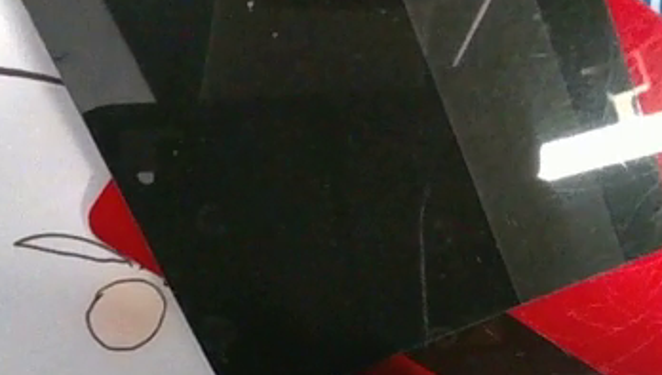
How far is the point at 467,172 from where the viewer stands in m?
0.090

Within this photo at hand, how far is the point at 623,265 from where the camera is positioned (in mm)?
99

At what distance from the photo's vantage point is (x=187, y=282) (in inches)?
3.57

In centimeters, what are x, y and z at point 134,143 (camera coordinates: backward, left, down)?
(-8.7, 2.1, -0.5)

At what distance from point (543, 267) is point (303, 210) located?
2.8 cm

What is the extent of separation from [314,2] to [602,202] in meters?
0.040

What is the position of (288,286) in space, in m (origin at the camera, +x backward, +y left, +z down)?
(-0.091, 0.005, 0.011)

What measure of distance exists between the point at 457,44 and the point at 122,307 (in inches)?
1.82

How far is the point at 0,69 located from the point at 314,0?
33 millimetres

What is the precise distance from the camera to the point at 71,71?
86 millimetres

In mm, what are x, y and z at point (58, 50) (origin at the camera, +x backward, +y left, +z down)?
(-85, 28, -14)

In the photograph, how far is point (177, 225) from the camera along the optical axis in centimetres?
8.9

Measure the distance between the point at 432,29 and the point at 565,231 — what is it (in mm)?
28

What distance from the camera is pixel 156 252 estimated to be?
3.54 inches

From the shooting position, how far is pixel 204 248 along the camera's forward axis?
0.295 ft

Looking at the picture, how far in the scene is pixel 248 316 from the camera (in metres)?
0.092

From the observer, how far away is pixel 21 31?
86 mm

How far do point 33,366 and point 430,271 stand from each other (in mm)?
44
